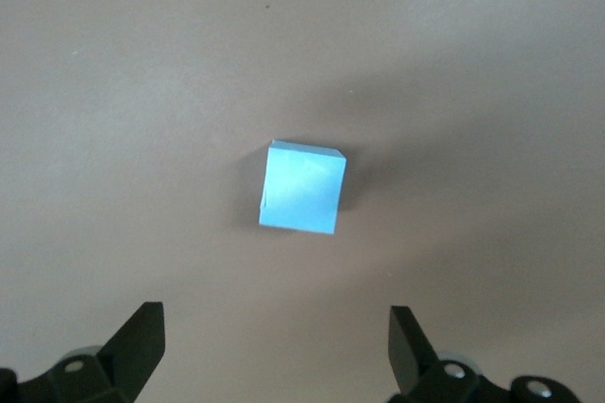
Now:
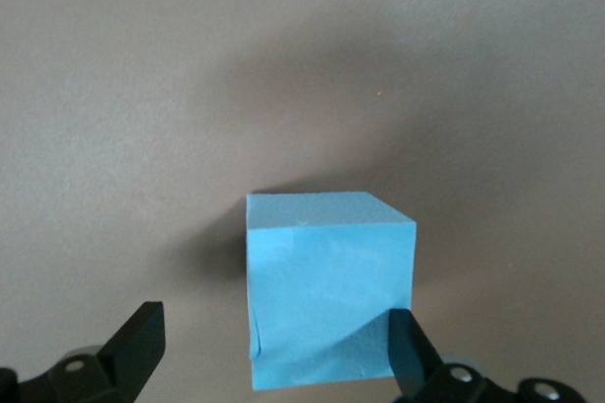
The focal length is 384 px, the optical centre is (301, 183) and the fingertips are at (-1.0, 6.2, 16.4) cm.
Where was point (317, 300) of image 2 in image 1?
[295, 187]
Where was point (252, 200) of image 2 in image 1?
[275, 141]
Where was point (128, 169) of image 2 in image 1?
[212, 113]
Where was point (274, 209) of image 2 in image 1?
[284, 145]
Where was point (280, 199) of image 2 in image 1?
[289, 143]
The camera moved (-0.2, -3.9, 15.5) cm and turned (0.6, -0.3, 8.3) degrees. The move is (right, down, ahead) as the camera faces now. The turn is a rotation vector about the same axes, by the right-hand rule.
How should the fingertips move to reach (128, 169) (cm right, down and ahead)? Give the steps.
In image 1: (212, 113)
Lens distortion: small
Without the rotation = (212, 113) rotated by (-0.6, 0.3, -8.3) degrees = (205, 131)
Parallax in x = 205 - 128 = 77 px
Pixels from centre = 205 - 301 = -96 px
Depth = (focal length * move right - pixels from centre * move ahead) / parallax = (384 * (-0.2) - (-96) * 15.5) / 77 = (-76.8 - (-1488)) / 77 = 1411.2 / 77 = 18.3 cm
Right of the camera = (x - centre x) * depth / focal length = (128 - 301) * 18.3 / 384 = -8.2 cm
Down from the camera = (y - centre y) * depth / focal length = (169 - 183) * 18.3 / 384 = -0.7 cm
From the fingertips = (right, down, depth) - fingertips = (-8.2, -0.7, 18.3) - (-1.0, 6.2, 16.4) = (-7.2, -6.9, 1.9) cm
Is that point where the fingertips would close? no
